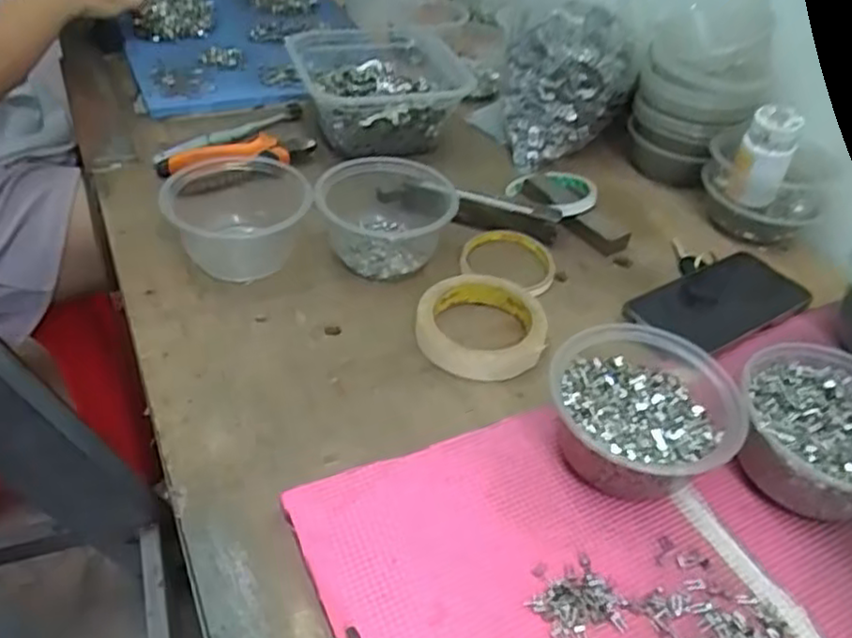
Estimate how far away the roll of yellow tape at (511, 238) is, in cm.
61.6
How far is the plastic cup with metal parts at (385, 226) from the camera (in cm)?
60.5
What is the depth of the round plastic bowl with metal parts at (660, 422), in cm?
44.6
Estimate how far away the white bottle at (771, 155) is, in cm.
63.1
